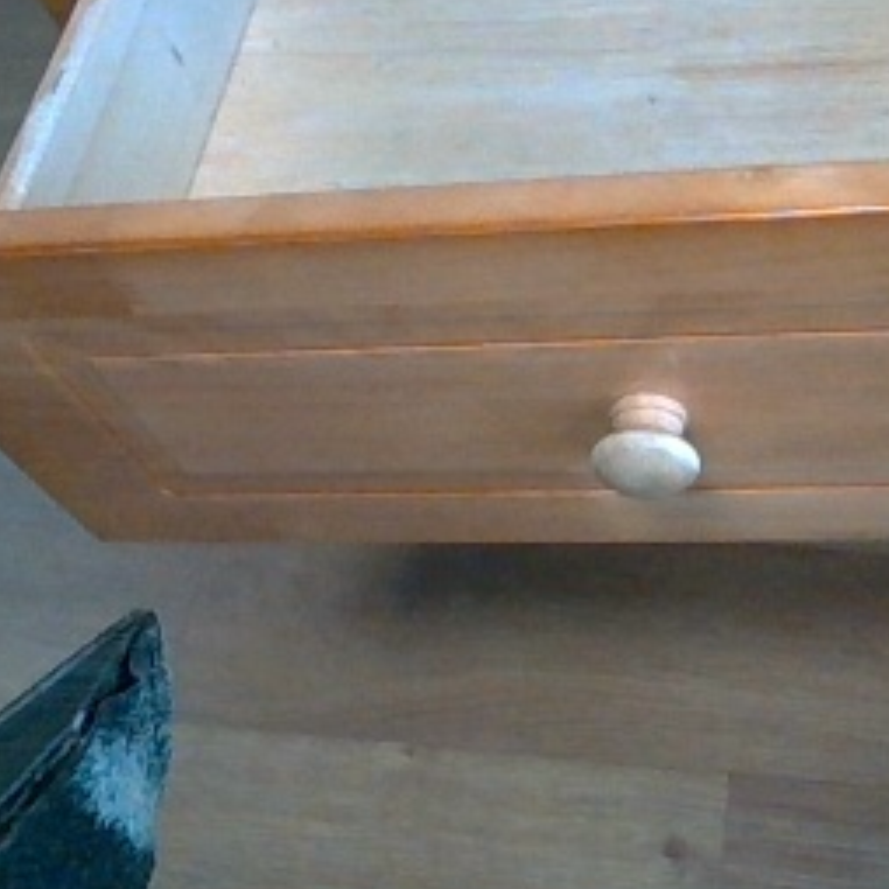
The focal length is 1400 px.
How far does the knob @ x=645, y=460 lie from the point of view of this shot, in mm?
Around 316 millimeters.
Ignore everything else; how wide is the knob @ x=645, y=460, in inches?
0.9 inches
